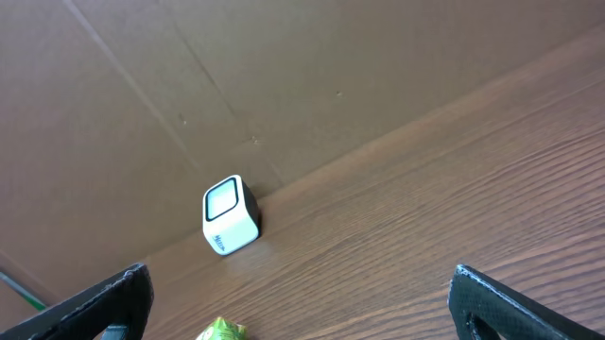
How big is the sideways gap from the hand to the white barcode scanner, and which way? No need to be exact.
From here, 12 cm to the left.
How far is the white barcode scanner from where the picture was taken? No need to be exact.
52 cm from the camera.
